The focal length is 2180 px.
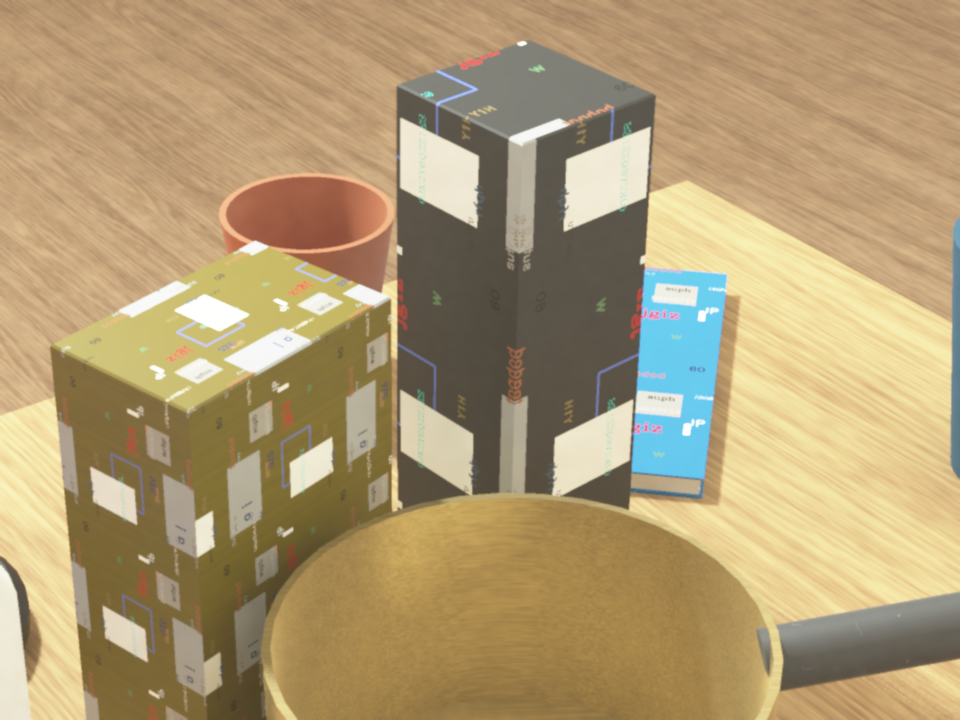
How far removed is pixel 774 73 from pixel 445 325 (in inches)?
116.11

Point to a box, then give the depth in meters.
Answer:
[214, 472], 0.715 meters

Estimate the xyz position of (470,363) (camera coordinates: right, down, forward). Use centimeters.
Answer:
(-0.4, 0.1, 82.5)

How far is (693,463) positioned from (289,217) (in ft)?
0.751

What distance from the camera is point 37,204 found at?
10.588 ft

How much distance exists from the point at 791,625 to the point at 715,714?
0.070 m

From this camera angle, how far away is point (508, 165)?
76.8cm

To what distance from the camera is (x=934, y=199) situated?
329.4cm

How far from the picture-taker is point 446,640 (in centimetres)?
80.9

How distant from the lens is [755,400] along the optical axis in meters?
1.024

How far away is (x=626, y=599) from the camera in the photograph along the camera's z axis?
79.2 centimetres

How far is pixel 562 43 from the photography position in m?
3.791

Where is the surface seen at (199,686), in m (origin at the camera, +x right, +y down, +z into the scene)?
(-0.097, 0.113, 0.754)

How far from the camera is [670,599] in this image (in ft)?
2.556

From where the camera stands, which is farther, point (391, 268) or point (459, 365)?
point (391, 268)

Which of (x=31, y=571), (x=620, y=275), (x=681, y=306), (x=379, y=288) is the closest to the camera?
(x=620, y=275)

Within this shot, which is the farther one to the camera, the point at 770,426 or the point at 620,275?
the point at 770,426

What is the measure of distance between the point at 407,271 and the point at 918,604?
238 millimetres
